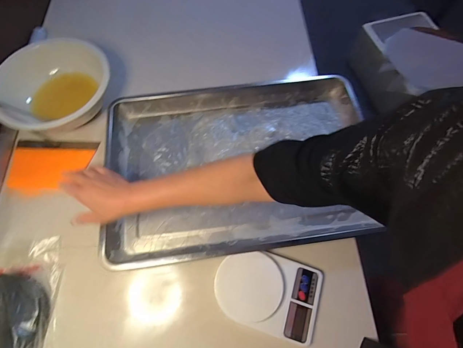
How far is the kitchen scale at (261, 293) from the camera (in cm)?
46.8
